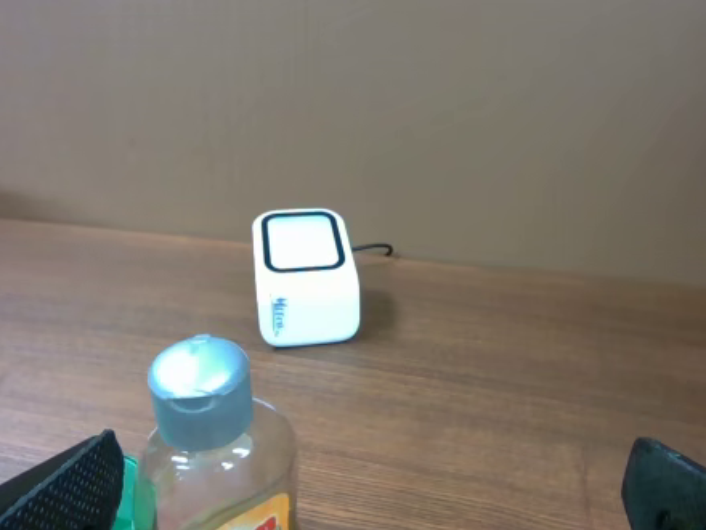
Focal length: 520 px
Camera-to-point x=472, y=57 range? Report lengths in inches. From where the picture was taken, point x=472, y=57 is about 21.4 inches away.
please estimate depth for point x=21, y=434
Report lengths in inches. The estimated depth of point x=21, y=434 from the camera is 14.5 inches.
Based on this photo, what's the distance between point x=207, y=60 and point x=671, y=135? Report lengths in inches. Point x=207, y=60 and point x=671, y=135 sit about 20.4 inches from each other.
